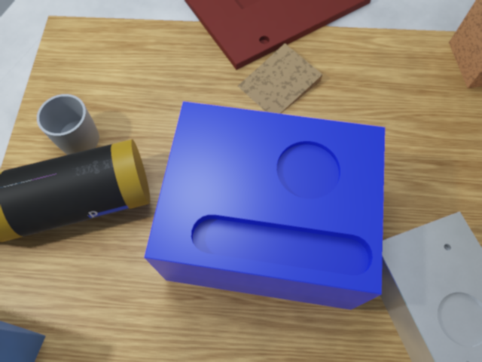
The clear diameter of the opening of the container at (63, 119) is 3 cm.
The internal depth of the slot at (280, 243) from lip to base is 1 cm.
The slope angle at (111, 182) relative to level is 32 deg.
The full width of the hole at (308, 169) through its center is 4 cm.
